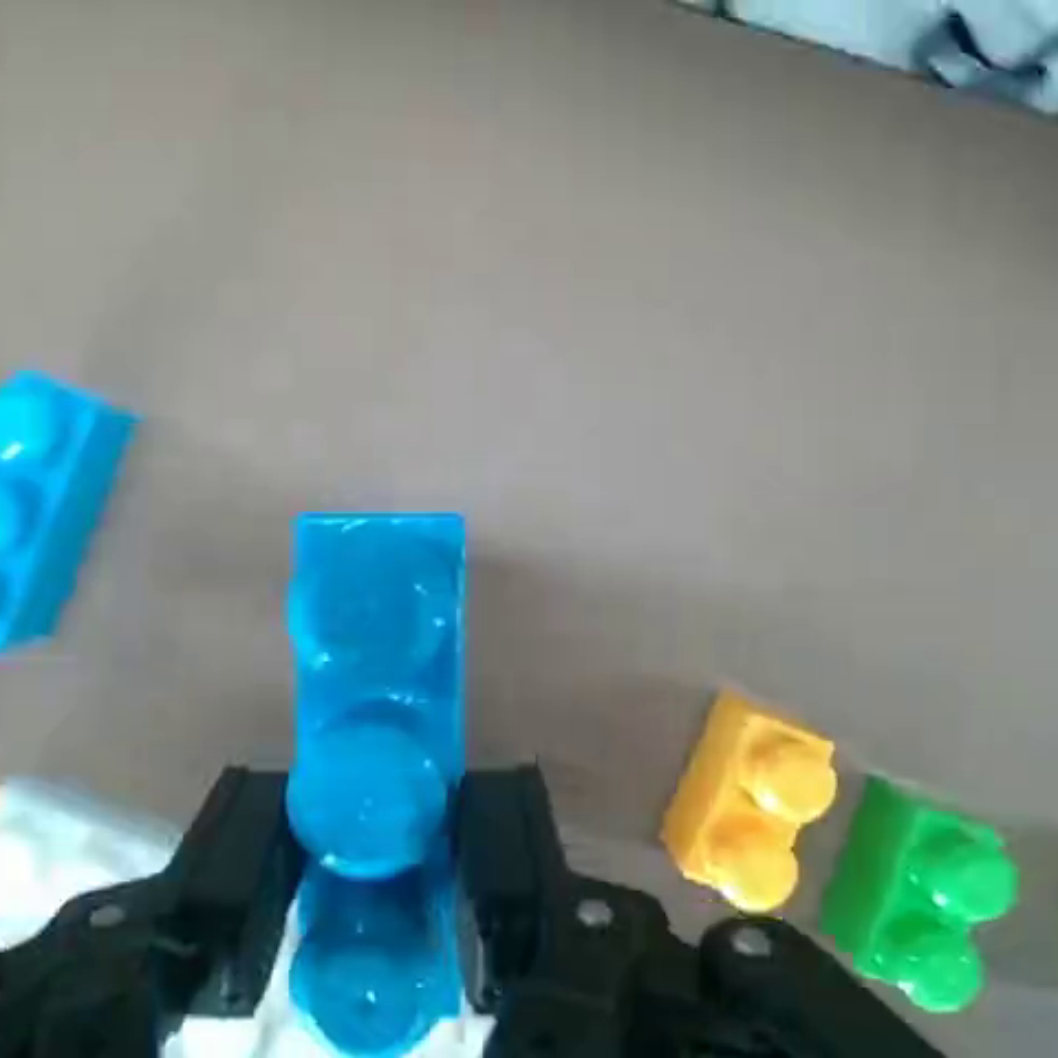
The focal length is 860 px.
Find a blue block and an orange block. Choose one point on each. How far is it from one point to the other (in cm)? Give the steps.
Blue block: pixel (20, 516), depth ≈ 28.3 cm
Orange block: pixel (761, 776), depth ≈ 27.8 cm
Gap in the image plane ≈ 25.9 cm
Depth gap = 28.3 - 27.8 = 0.5 cm
Total distance = sqrt(gap in the image plane^2 + depth gap^2) = sqrt(25.9^2 + 0.5^2) = 25.9 cm
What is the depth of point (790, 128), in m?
0.32
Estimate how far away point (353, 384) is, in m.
0.33
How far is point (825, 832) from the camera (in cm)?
32.8
